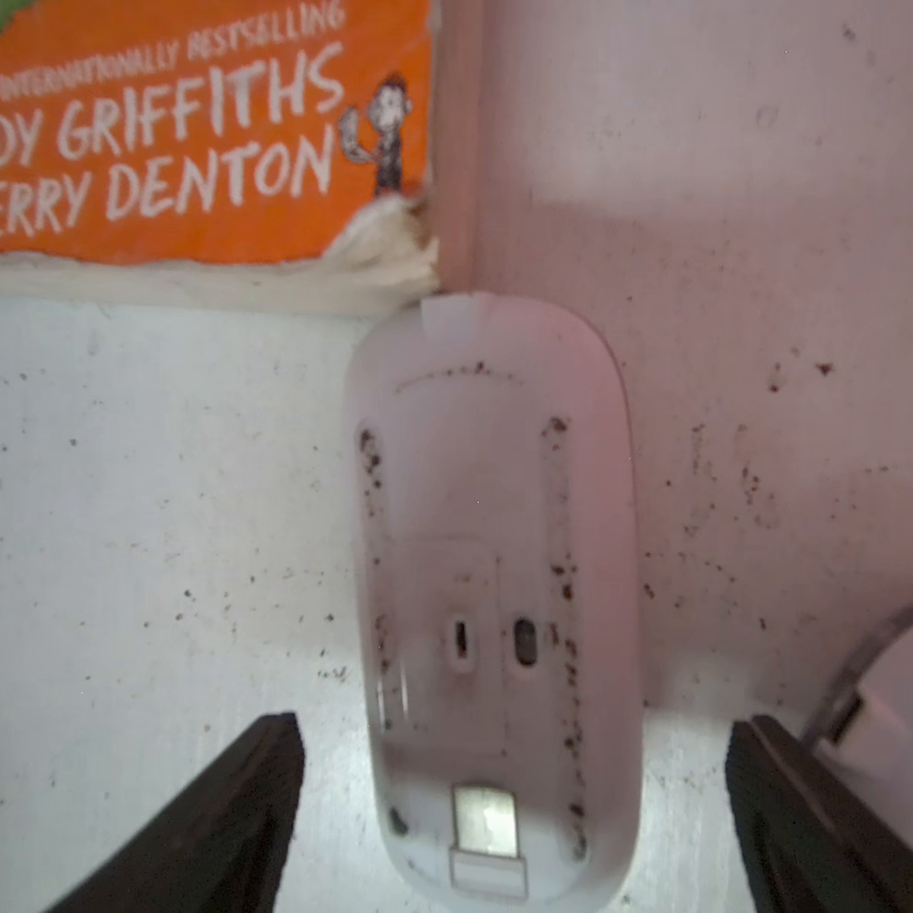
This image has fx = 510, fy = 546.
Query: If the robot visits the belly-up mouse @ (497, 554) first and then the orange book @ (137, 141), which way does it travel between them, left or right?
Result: left
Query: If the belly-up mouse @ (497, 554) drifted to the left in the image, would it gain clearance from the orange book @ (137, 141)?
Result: no
